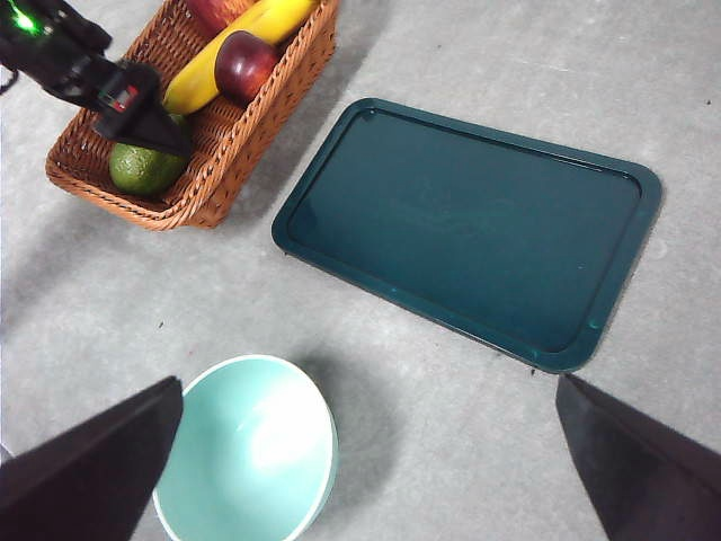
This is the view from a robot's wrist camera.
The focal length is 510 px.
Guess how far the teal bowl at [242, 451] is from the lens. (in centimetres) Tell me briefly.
Seen from the camera, the teal bowl at [242, 451] lies at a depth of 36.6 centimetres.
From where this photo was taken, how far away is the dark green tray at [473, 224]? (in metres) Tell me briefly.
The estimated depth of the dark green tray at [473, 224] from the camera is 0.386 metres.
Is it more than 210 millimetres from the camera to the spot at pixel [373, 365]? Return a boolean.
true
